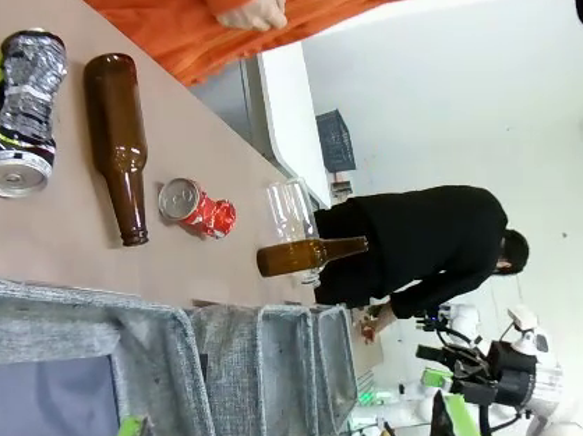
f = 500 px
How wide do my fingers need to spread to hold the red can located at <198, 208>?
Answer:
6 cm
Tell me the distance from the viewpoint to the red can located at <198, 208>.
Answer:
59 cm
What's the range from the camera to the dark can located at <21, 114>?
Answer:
32 cm
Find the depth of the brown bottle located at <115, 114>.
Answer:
45 cm
